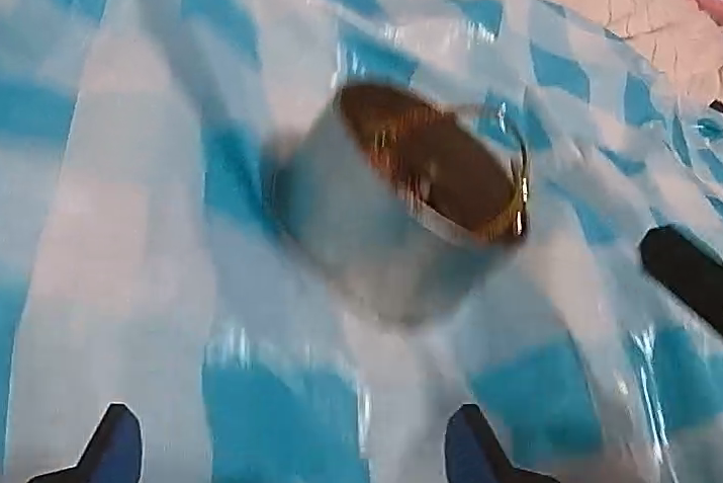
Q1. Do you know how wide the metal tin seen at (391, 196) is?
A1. 8.4cm

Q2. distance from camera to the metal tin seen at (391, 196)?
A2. 20.6cm

